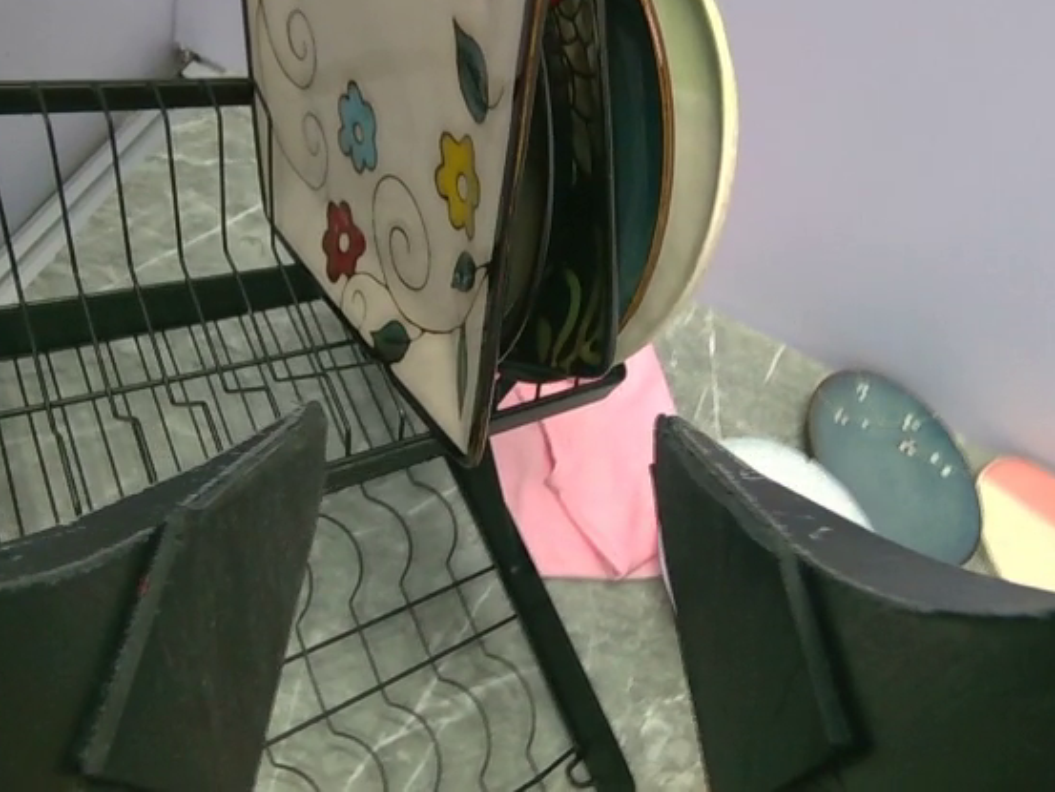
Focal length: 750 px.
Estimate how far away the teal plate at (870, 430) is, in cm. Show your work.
Real size ≈ 20.9 cm
Edges: (829, 379), (971, 553)
Size in pixels = √((971 - 829)² + (553 - 379)²) = 225 px
Distance = focal length × real size / size in pixels = 750 × 20.9 / 225 = 69.7 cm
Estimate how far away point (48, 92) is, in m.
0.32
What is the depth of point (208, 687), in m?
0.09
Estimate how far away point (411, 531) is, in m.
0.51
